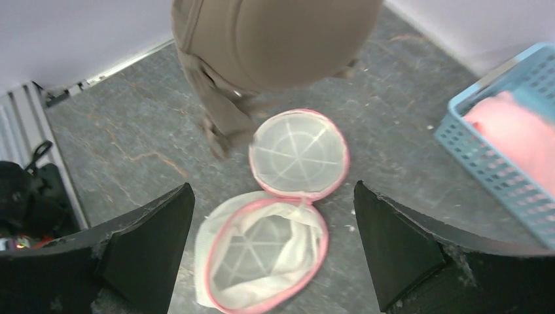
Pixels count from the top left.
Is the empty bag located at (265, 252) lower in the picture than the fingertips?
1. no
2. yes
2

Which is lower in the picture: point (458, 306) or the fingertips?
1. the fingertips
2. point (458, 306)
2

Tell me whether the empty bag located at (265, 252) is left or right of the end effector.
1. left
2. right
1

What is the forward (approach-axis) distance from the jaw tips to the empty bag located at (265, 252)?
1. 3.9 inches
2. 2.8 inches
2

